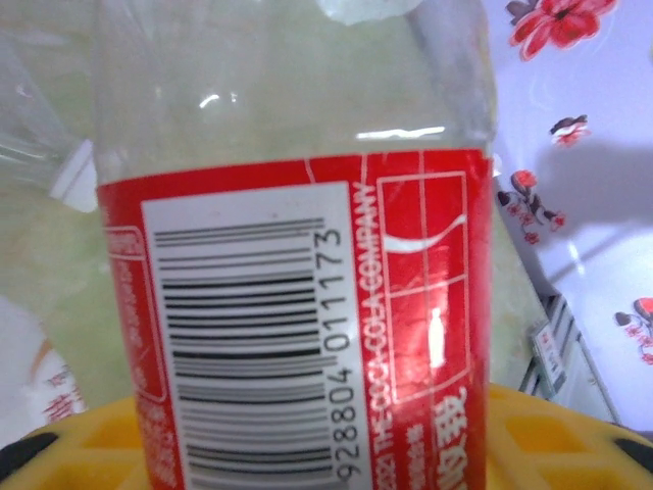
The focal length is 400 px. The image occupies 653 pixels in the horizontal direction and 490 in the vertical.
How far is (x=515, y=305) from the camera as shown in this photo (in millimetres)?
511

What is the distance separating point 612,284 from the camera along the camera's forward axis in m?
0.57

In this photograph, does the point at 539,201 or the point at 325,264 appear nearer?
the point at 325,264

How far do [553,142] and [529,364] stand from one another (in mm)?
293

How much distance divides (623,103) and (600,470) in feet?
1.82

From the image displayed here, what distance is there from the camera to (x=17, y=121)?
200mm

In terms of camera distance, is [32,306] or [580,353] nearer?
[32,306]

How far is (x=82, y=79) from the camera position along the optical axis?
0.738 feet

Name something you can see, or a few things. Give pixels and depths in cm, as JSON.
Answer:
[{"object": "red-labelled bottle", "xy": [306, 306], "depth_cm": 5.0}]

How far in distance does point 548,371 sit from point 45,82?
0.58 meters

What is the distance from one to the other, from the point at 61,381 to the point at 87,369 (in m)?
0.06

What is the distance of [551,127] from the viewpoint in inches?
20.63

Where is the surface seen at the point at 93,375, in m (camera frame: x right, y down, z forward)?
(-0.115, 0.065, 0.197)

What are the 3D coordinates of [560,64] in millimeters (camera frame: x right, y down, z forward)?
(287, -220, 487)

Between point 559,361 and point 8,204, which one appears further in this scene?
point 559,361

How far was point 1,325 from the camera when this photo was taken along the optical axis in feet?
0.44

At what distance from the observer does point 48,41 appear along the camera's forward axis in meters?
0.22

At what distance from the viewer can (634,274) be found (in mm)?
547
